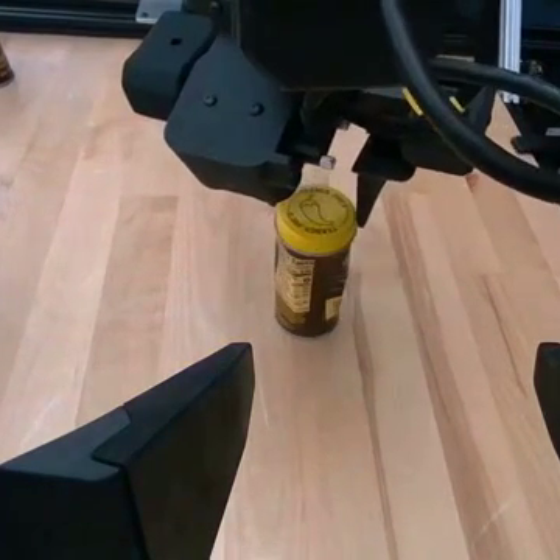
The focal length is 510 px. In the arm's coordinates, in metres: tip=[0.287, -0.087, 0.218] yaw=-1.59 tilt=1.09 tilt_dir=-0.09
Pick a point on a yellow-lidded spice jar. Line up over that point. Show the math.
Yellow-lidded spice jar: pixel (316, 215)
Spot straight below the gripper: below the picture
Gap right in the picture ~ -0.014 m
Gap up in the picture ~ 0.175 m
Picture right, in the arm's axes = (cos(yaw), sin(yaw)) = (cos(-1.59), sin(-1.59)) = (-0.019, -1.000)
Picture up, in the arm's axes = (-sin(yaw), cos(yaw)) = (1.000, -0.019)
Move = gap right * picture right + gap up * picture up = -0.014 * (-0.019, -1.000) + 0.175 * (1.000, -0.019) = (0.175, 0.011) m
Target = tip + move = (0.287, -0.087) + (0.175, 0.011) = (0.462, -0.076) m
Distance to move = sqrt(0.175**2 + 0.011**2) = 0.175 m
Already lined up (within 0.02 m)? 0.175 >= 0.02, so no
